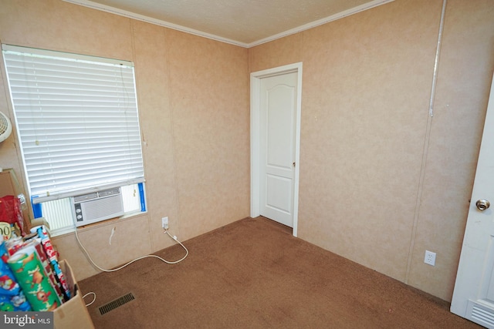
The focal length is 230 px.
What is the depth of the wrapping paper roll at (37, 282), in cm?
103.0
